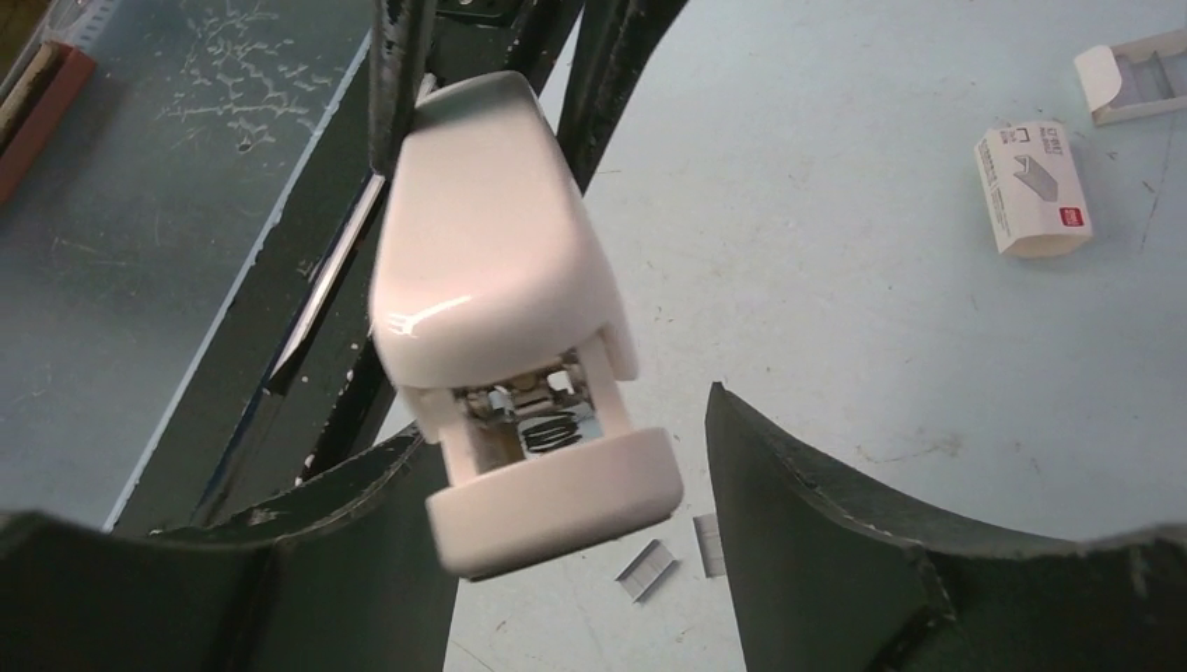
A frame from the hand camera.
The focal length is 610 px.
the small white box near x=1032, y=188 span (centimeters) = 5.7
